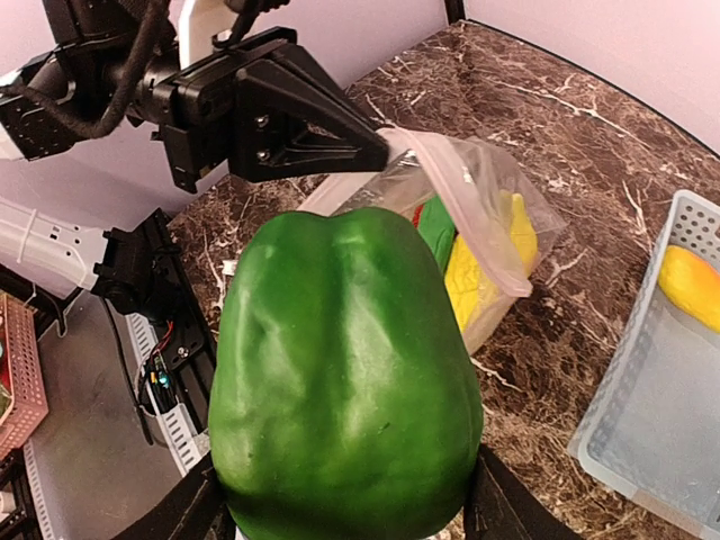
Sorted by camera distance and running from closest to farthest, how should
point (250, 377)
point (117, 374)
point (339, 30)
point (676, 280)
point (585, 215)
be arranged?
1. point (250, 377)
2. point (676, 280)
3. point (585, 215)
4. point (117, 374)
5. point (339, 30)

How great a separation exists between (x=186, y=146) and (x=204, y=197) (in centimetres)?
48.2

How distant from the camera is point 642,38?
38.1cm

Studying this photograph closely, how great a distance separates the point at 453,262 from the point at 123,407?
48.5cm

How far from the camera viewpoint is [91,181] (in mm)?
535

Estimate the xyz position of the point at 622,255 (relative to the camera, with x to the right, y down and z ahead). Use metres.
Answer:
(0.309, -0.017, 0.361)

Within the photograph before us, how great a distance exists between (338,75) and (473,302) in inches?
20.69

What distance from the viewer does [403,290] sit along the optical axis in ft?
0.252

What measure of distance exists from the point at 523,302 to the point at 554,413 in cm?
12.1

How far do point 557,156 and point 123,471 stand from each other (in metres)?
0.726

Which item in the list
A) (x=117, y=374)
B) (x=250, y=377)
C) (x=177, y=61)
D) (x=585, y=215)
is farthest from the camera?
(x=117, y=374)

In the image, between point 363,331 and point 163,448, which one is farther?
point 163,448

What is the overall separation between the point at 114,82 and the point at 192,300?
36.8 centimetres

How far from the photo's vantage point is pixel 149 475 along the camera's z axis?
407 millimetres

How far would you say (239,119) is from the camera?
0.567 ft

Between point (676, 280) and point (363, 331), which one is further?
point (676, 280)

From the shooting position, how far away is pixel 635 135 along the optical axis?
0.420m

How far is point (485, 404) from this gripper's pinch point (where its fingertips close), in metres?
0.295

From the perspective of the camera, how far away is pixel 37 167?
46.0 cm

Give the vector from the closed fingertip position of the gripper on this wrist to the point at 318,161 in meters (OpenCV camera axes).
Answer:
(-0.015, -0.106, 0.092)

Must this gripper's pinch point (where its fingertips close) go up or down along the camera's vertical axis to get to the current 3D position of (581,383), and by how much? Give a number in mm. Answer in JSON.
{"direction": "down", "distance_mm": 59}

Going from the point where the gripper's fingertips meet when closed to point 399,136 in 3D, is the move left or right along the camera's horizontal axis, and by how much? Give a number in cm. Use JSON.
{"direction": "right", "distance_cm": 2.2}

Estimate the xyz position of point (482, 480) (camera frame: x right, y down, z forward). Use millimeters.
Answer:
(31, 49, 78)

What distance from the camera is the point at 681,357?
0.954ft

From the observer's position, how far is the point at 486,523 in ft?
0.241

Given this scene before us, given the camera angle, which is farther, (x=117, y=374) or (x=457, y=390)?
(x=117, y=374)

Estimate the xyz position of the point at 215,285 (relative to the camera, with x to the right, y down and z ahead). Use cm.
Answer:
(-18.6, 2.0, 51.3)
